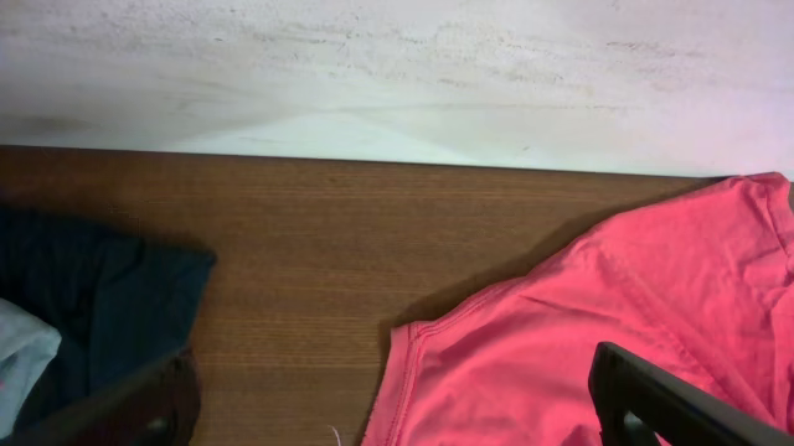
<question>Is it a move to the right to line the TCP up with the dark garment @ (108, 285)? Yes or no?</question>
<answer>No.</answer>
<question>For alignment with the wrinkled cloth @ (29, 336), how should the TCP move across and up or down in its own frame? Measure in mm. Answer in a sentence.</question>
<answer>To line the gripper up with the wrinkled cloth @ (29, 336) in its own frame, it should move 181 mm left and 64 mm down.</answer>
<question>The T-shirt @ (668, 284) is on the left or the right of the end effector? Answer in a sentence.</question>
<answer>Relative to my fingers, the T-shirt @ (668, 284) is on my right.</answer>
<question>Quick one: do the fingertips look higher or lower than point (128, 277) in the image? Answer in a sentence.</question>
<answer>In the image, the fingertips appear lower than point (128, 277).</answer>
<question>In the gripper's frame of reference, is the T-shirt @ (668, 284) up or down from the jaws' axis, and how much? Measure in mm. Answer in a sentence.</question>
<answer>In the tool frame, the vertical correction needed to align with the T-shirt @ (668, 284) is 109 mm down.</answer>
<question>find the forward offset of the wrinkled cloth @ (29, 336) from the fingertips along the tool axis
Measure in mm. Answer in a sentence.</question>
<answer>The fingertips would come level with the wrinkled cloth @ (29, 336) after a forward move of 81 mm.</answer>
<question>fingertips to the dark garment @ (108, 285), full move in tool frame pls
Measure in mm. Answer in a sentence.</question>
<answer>The TCP reaches the dark garment @ (108, 285) after a tool-frame translation of 157 mm left, 54 mm down and 109 mm forward.</answer>
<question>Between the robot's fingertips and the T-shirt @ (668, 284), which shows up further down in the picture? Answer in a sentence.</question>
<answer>In the picture, the robot's fingertips appear further down.</answer>
